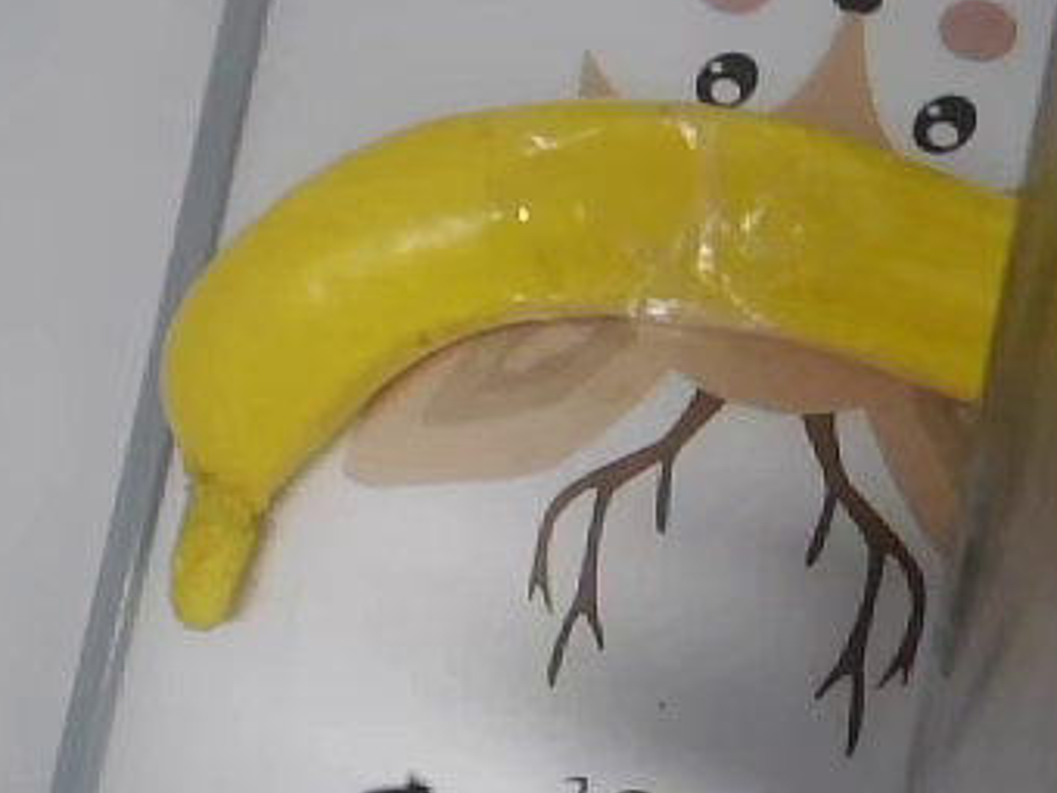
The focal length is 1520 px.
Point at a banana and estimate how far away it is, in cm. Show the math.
Location: (458, 228)
Edges: (173, 419), (962, 180)
Size in the image = √((962 - 173)² + (419 - 180)²) = 824 px
True size ≈ 13.0 cm
Depth = focal length × true size / size in the image = 1520 × 13.0 / 824 = 24.0 cm
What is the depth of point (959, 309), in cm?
23.1
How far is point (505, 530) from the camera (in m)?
0.267
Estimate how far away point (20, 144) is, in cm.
27.8
